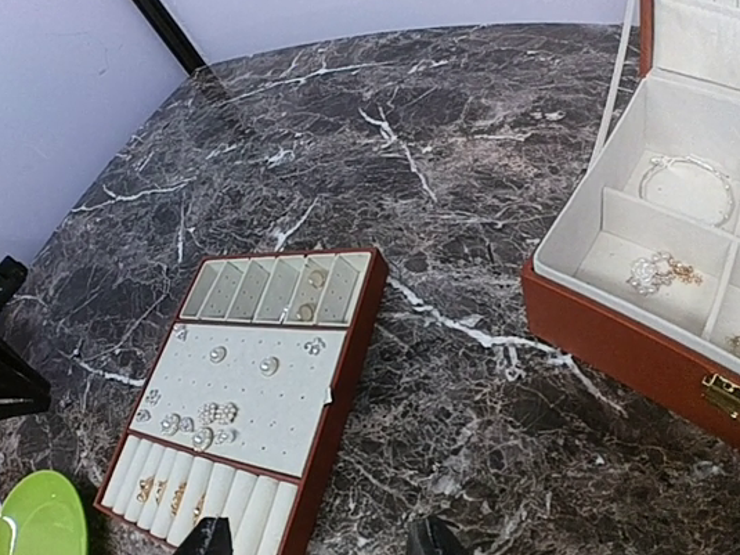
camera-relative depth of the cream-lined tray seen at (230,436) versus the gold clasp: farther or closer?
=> farther
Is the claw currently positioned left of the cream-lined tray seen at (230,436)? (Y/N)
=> N
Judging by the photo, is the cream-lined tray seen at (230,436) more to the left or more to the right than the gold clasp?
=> left
